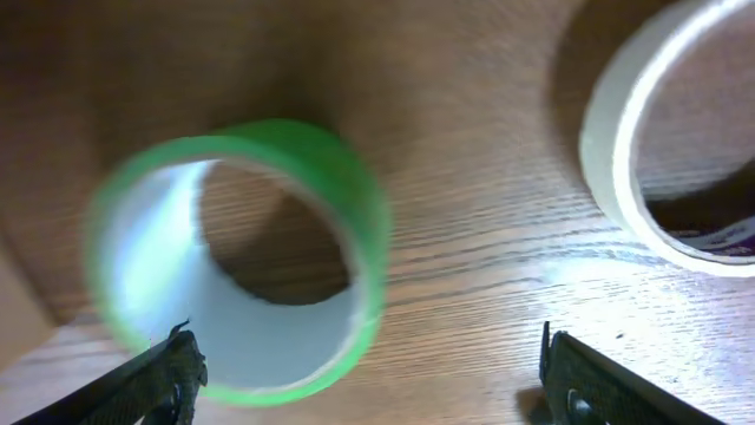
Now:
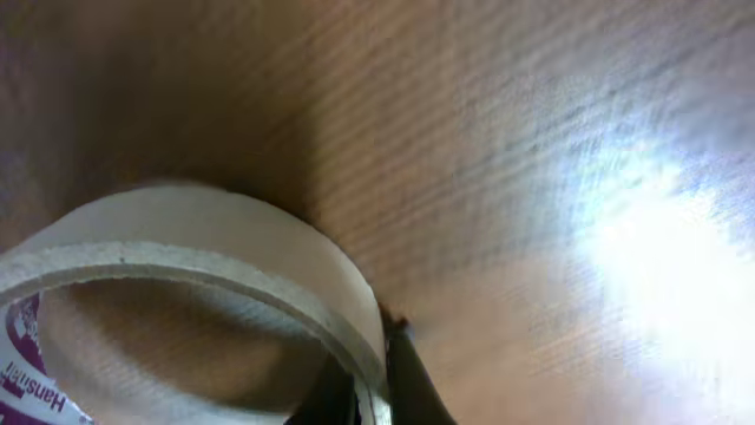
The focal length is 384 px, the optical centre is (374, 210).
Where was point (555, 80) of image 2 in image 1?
out of view
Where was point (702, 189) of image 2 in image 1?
out of view
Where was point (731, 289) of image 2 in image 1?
out of view
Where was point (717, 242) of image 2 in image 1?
out of view
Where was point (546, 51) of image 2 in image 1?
out of view
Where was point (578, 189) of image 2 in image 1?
out of view
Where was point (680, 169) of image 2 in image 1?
out of view
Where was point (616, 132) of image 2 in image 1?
out of view
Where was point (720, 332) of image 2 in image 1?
out of view
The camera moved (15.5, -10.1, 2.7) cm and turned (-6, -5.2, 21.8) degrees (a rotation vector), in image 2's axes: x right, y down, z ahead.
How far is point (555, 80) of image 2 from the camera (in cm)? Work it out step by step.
Match in image 1: out of view, so can't triangulate
Depth ≈ 7.3 cm
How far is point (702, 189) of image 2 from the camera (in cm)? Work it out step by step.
Match in image 1: out of view, so can't triangulate
Depth ≈ 8.1 cm
